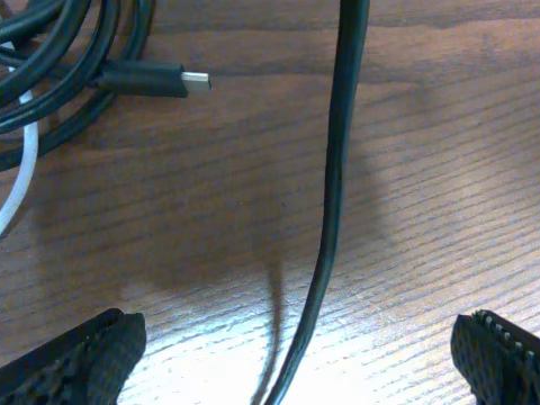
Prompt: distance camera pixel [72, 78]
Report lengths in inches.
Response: 4.1 inches.

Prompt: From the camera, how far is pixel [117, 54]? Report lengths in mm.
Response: 116 millimeters.

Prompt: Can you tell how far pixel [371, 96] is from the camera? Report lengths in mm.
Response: 130 millimeters.

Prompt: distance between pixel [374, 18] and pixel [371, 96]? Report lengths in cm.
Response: 2.9 centimeters.

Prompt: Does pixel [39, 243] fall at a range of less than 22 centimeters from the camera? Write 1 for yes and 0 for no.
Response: 1

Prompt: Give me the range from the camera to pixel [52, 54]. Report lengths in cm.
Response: 10.0 centimeters.

